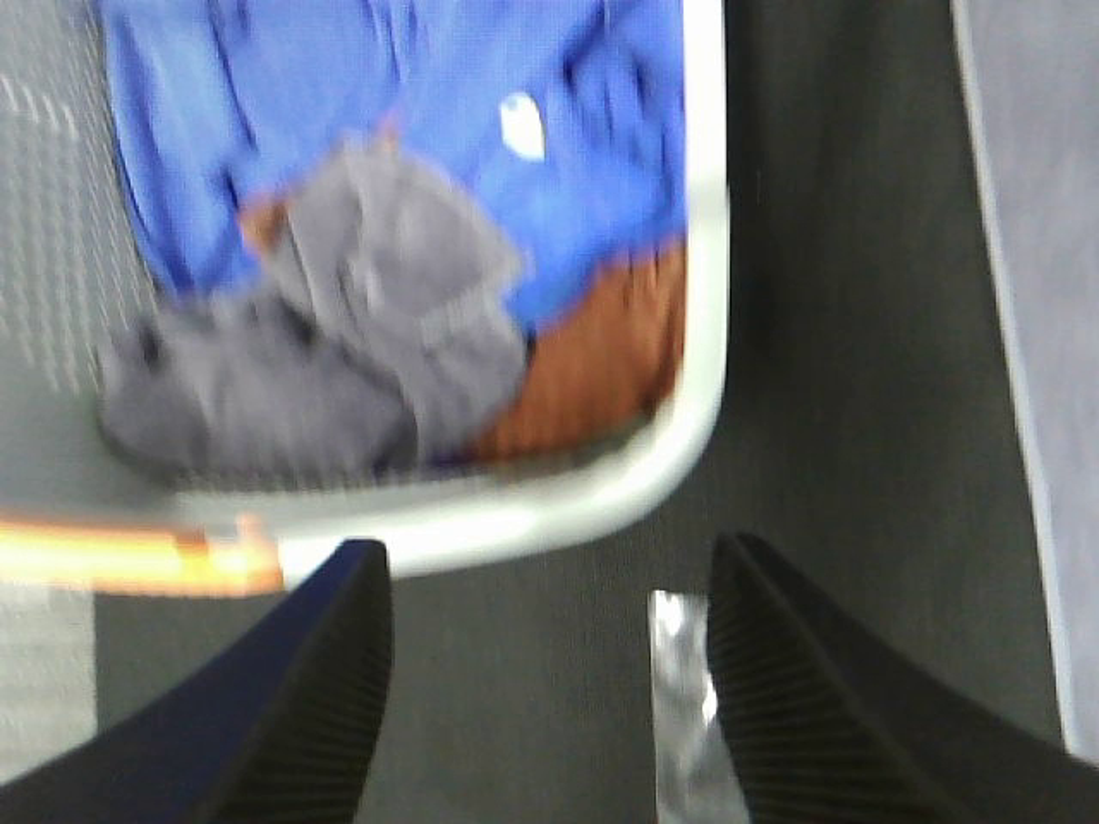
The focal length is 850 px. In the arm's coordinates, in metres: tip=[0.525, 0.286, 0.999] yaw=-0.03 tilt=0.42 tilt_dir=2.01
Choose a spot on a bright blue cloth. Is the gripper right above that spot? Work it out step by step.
Bright blue cloth: pixel (431, 103)
Where the gripper would land: (605, 516)
Offset right in the image ≈ -0.084 m
Offset up in the image ≈ 0.141 m
Image right, in the arm's axes = (cos(yaw), sin(yaw)) = (cos(-0.03), sin(-0.03)) = (1.000, -0.030)
Image up, in the arm's axes = (-sin(yaw), cos(yaw)) = (0.030, 1.000)
Move = offset right × image right + offset up × image up = -0.084 × (1.000, -0.030) + 0.141 × (0.030, 1.000) = (-0.080, 0.144) m
New position = tip + move = (0.525, 0.286) + (-0.080, 0.144) = (0.445, 0.430) m
Length of the move = √((-0.080)² + 0.144²) = 0.165 m
Lined up (within 0.02 m)? 0.165 ≥ 0.02, so no
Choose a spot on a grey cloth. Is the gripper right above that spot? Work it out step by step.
Grey cloth: pixel (380, 292)
Where the gripper would land: (605, 516)
Offset right in the image ≈ -0.103 m
Offset up in the image ≈ 0.066 m
Image right, in the arm's axes = (cos(yaw), sin(yaw)) = (cos(-0.03), sin(-0.03)) = (1.000, -0.030)
Image up, in the arm's axes = (-sin(yaw), cos(yaw)) = (0.030, 1.000)
Move = offset right × image right + offset up × image up = -0.103 × (1.000, -0.030) + 0.066 × (0.030, 1.000) = (-0.101, 0.069) m
New position = tip + move = (0.525, 0.286) + (-0.101, 0.069) = (0.424, 0.355) m
Length of the move = √((-0.101)² + 0.069²) = 0.122 m
Lined up (within 0.02 m)? 0.122 ≥ 0.02, so no
